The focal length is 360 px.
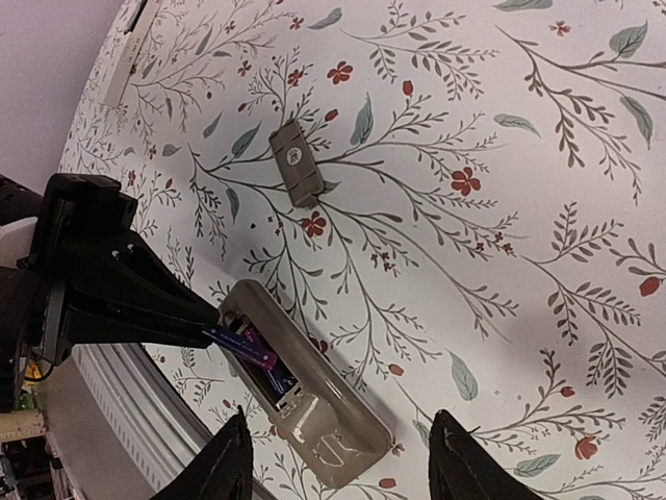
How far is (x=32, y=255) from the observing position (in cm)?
12.8

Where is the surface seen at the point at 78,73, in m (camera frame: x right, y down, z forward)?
(-0.481, -0.327, 0.491)

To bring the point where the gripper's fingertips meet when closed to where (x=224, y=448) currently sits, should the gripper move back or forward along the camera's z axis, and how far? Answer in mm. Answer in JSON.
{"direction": "back", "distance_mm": 21}

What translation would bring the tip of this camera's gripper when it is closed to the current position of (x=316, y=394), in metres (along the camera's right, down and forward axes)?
(-0.011, 0.023, 0.080)

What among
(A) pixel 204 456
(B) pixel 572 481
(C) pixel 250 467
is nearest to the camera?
(A) pixel 204 456

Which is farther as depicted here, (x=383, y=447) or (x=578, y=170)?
(x=383, y=447)

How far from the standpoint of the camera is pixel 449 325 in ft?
0.53

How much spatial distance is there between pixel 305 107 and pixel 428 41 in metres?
0.09

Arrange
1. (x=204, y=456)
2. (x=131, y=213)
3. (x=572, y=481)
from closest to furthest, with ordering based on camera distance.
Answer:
(x=204, y=456) → (x=572, y=481) → (x=131, y=213)

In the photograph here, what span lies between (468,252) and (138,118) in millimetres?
363

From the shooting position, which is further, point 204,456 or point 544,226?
point 544,226

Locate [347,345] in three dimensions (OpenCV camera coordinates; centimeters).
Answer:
(0.7, 5.3, 18.8)

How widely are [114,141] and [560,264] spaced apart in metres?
0.46

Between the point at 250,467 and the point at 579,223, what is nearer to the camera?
the point at 250,467

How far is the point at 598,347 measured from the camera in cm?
12.3

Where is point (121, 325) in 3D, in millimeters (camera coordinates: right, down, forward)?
(-103, 38, 148)

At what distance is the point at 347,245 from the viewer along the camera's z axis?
19.2 cm

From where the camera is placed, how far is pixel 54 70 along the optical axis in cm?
45.3

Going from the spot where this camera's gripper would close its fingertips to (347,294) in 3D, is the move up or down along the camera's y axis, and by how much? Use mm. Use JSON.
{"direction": "up", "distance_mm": 27}

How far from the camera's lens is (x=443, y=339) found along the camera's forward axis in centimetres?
16.1

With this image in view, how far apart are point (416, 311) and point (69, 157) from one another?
0.61 meters

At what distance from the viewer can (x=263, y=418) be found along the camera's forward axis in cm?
21.6

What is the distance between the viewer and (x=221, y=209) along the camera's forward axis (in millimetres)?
246

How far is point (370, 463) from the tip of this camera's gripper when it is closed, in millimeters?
87

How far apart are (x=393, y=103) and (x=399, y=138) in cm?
2.1

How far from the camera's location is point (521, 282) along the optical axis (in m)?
0.14
